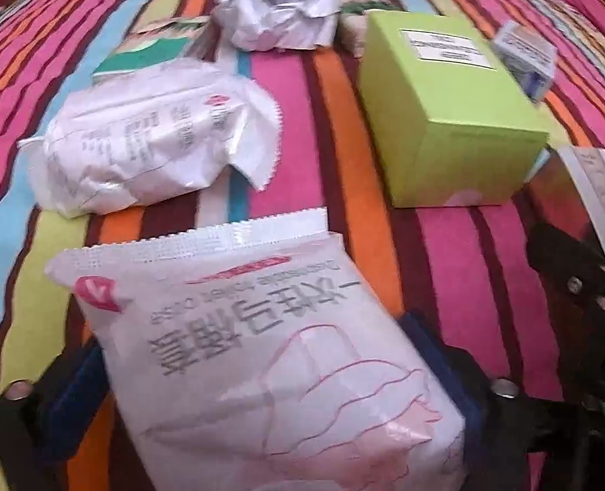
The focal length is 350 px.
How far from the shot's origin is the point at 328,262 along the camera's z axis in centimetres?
9.4

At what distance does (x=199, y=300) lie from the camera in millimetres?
81

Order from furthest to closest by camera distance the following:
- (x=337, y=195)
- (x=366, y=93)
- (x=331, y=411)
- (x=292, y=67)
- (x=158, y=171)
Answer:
1. (x=292, y=67)
2. (x=366, y=93)
3. (x=337, y=195)
4. (x=158, y=171)
5. (x=331, y=411)

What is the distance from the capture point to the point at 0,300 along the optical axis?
10.6 cm

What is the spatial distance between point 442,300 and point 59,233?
0.157m

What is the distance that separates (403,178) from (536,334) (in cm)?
8.2

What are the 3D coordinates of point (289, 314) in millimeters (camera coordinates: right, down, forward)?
(-3, 16, 78)

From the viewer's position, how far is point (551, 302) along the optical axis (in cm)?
11.8

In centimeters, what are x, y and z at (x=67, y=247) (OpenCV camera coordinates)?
(-9.6, 0.2, 12.1)

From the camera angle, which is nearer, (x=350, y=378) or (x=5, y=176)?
(x=350, y=378)

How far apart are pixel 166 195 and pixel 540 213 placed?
0.539ft

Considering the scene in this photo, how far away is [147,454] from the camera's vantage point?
0.218ft

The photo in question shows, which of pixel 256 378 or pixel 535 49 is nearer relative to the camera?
pixel 256 378

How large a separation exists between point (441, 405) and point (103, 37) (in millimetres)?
318

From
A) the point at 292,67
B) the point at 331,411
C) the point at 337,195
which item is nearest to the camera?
the point at 331,411

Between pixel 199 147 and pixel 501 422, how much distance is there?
11.9cm

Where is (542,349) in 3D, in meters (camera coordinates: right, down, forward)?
(0.095, 0.041, 0.109)

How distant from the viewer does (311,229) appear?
0.372 feet

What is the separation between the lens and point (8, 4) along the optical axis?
0.979 ft

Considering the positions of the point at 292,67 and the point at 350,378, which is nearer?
the point at 350,378

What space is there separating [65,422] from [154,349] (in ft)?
0.101

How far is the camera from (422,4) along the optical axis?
258 mm

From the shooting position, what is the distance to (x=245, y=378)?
6.7 cm
